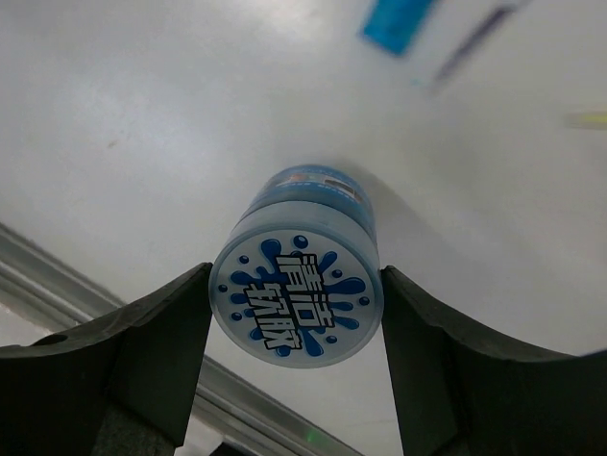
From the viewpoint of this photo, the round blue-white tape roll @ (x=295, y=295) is 0.132 meters away.
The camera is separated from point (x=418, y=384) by 0.093 meters.
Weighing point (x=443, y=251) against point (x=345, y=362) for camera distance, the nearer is point (x=443, y=251).
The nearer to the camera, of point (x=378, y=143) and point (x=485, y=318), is point (x=378, y=143).
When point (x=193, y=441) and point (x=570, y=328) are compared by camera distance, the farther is point (x=193, y=441).
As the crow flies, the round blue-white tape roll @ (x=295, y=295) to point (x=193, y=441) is 0.287 meters.
